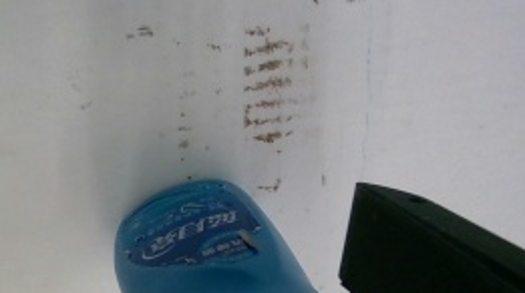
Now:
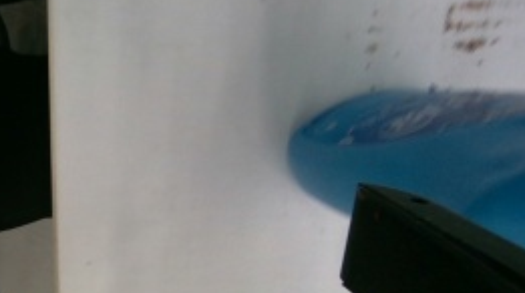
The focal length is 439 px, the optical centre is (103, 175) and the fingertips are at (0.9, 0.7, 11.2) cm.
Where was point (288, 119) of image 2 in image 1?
[117, 207]
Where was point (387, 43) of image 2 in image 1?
[196, 139]
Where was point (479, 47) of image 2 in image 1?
[277, 138]
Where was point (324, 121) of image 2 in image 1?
[136, 217]
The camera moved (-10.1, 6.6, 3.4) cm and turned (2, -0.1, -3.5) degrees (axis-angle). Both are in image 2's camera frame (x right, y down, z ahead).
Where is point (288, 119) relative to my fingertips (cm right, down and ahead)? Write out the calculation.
Same point in image 1: (117, 207)
Lens distortion: small
With the camera's turn undone = (117, 207) rotated by (-2, 0.1, 3.5) degrees = (115, 223)
Disparity in x = 115 - 288 = -173 px
Pixels from centre = 115 - 103 = 12 px
Depth = (focal length × move right - pixels from centre × move ahead) / disparity = (439 × (-10.1) - 12 × 3.4) / (-173) = (-4433.9 - 40.8) / (-173) = -4474.7 / (-173) = 25.9 cm
Right of the camera = (x - centre x) × depth / focal length = (288 - 103) × 25.9 / 439 = 10.9 cm
Down from the camera = (y - centre y) × depth / focal length = (119 - 175) × 25.9 / 439 = -3.3 cm
From the fingertips = (right, down, depth) - fingertips = (10.9, -3.3, 25.9) - (0.9, 0.7, 11.2) = (10.0, -4.0, 14.7) cm
Would closing now pinch that exact spot? no
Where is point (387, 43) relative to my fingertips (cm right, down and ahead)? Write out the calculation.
Same point in image 1: (196, 139)
Lens distortion: small
With the camera's turn undone = (196, 139) rotated by (-2, 0.1, 3.5) degrees = (198, 160)
Disparity in x = 198 - 387 = -189 px
Pixels from centre = 198 - 103 = 95 px
Depth = (focal length × move right - pixels from centre × move ahead) / disparity = (439 × (-10.1) - 95 × 3.4) / (-189) = (-4433.9 - 323) / (-189) = -4756.9 / (-189) = 25.2 cm
Right of the camera ≈ 16.5 cm
Down from the camera ≈ -7.7 cm
From the fingertips = (right, down, depth) - fingertips = (16.5, -7.7, 25.2) - (0.9, 0.7, 11.2) = (15.6, -8.4, 14.0) cm
Would closing now pinch that exact spot? no
